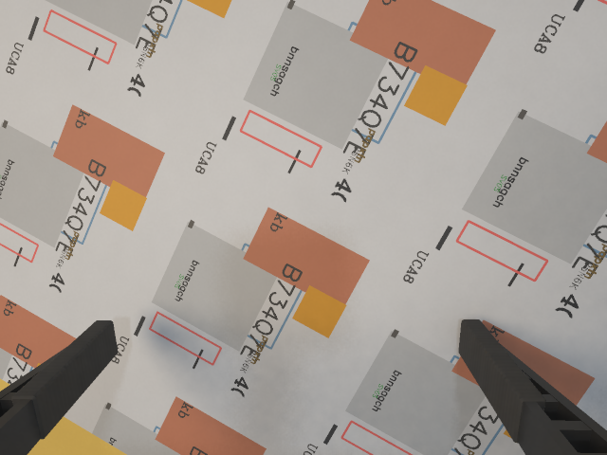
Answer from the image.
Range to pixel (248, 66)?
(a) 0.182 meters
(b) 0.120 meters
(b) 0.120 meters

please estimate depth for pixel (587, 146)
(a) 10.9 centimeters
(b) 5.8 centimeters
(a) 10.9 centimeters

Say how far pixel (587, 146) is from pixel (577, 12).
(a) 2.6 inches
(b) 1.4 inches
(b) 1.4 inches

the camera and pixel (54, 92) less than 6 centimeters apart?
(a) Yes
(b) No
(b) No

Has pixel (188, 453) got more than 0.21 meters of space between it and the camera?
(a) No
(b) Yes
(a) No

